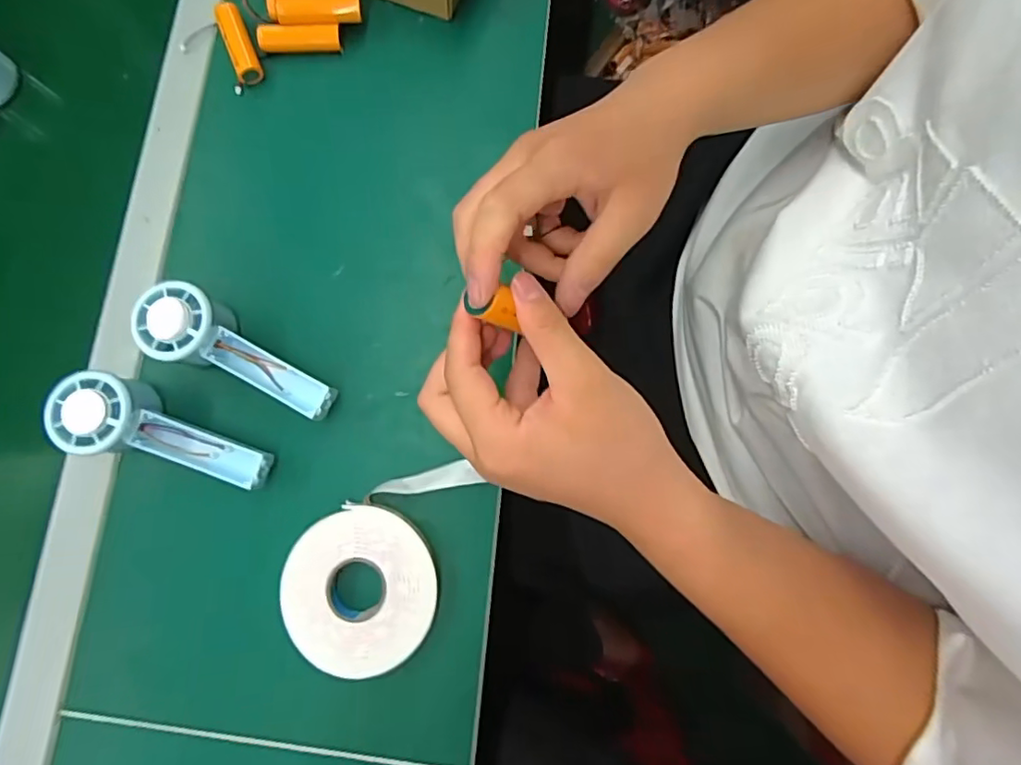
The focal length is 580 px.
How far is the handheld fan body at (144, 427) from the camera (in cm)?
43.6
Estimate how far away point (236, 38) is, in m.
0.506
